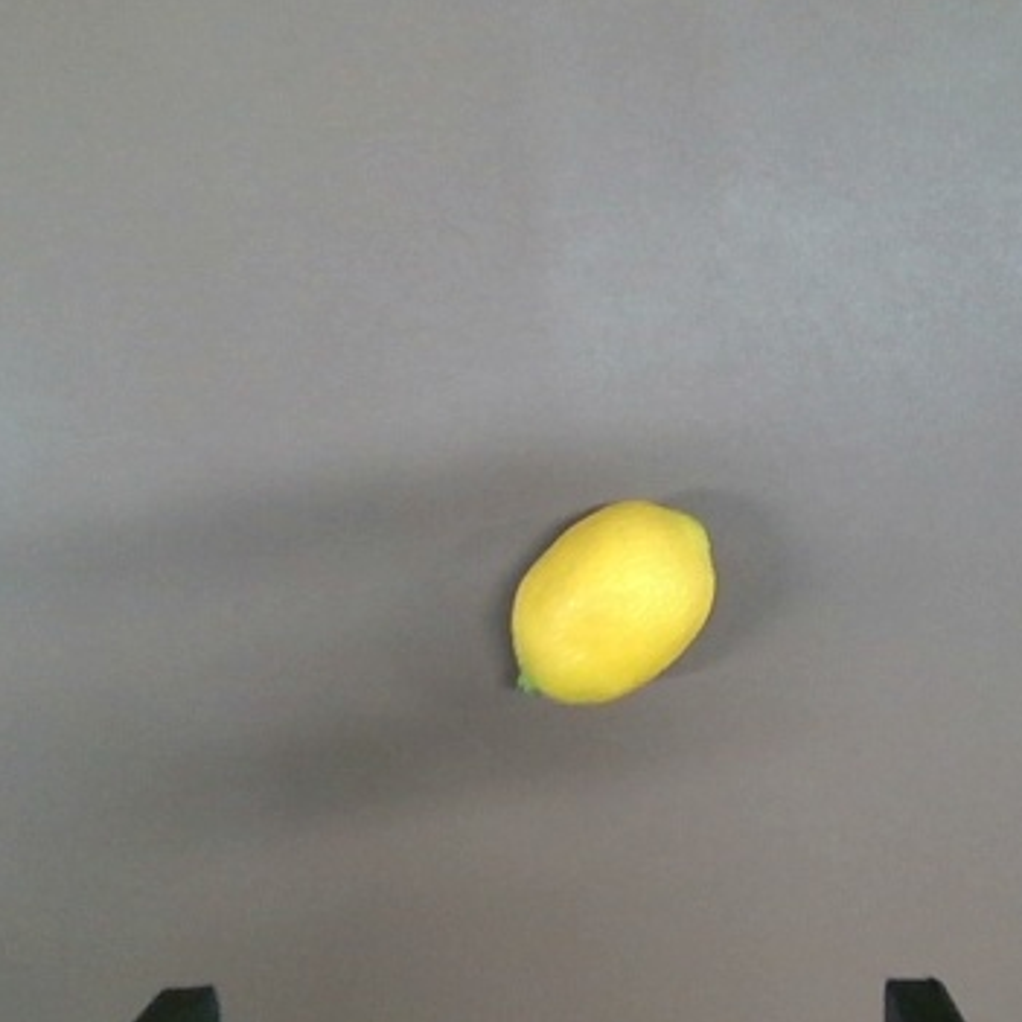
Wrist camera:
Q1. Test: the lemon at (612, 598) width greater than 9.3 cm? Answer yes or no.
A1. no

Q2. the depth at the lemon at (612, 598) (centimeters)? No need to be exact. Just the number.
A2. 38

